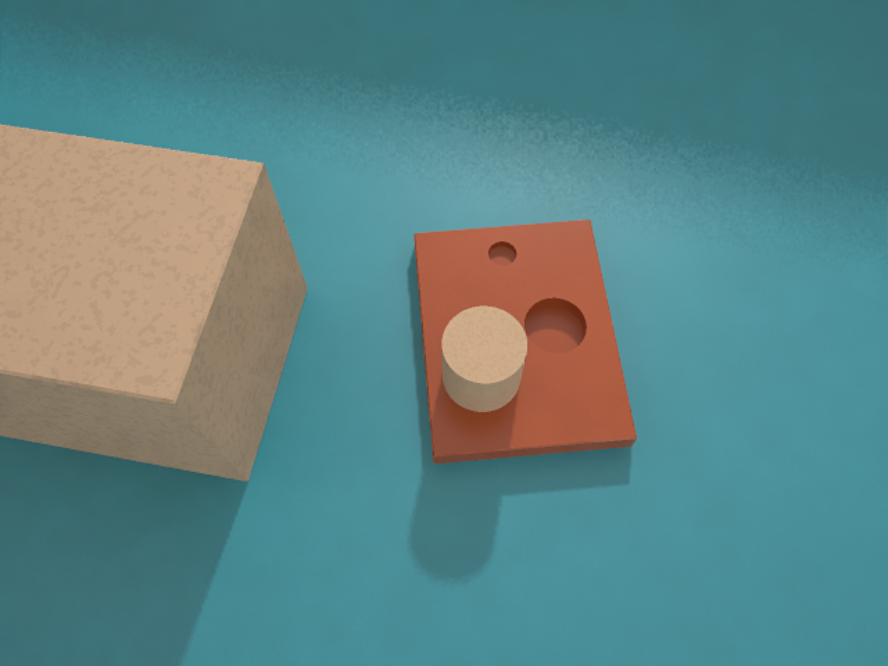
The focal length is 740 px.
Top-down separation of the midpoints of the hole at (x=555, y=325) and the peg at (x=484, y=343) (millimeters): 33
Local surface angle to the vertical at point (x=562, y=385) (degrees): 90
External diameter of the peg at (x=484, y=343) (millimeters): 27
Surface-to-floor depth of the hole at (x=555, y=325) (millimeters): 6
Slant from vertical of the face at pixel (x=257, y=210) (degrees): 0
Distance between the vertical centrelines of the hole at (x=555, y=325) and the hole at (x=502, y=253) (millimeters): 35
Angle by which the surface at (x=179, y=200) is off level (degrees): 0
